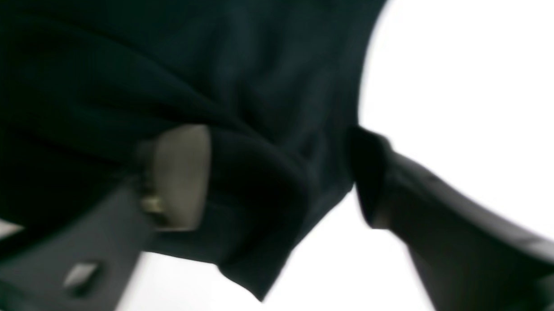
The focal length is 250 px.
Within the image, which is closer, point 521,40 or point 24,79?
point 24,79

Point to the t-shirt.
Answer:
(256, 182)

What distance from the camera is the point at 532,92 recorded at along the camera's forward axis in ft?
0.671

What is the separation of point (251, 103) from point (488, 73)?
0.654 feet

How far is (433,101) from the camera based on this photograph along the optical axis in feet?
0.641

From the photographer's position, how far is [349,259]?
20.2 cm

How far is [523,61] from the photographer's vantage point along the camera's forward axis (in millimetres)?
200

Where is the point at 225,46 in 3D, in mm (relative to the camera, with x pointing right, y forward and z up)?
(-26, 123, 55)

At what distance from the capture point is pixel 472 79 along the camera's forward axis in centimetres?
19.7

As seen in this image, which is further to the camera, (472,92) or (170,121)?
(472,92)

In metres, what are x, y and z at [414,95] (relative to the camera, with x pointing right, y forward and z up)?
(0.107, 0.192, 0.047)

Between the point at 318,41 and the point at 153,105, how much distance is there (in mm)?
93

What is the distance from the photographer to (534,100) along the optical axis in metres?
0.206

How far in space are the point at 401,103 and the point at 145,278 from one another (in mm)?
237

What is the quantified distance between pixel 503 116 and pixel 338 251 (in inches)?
6.99

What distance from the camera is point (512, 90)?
202 millimetres

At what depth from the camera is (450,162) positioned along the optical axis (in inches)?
8.04

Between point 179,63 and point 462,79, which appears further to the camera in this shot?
point 462,79
